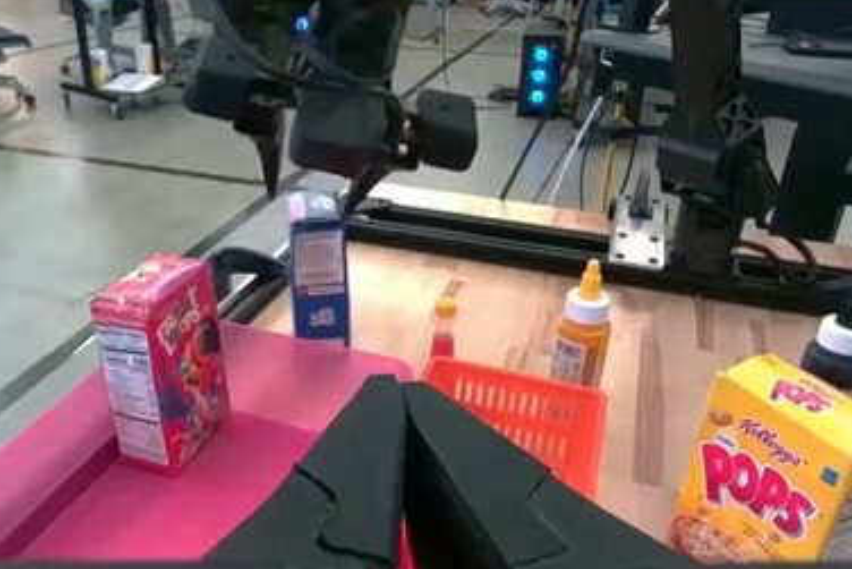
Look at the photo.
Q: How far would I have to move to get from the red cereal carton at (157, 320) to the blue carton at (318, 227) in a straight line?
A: My estimate is 0.151 m.
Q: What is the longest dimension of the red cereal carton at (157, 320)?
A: About 0.133 m, I think.
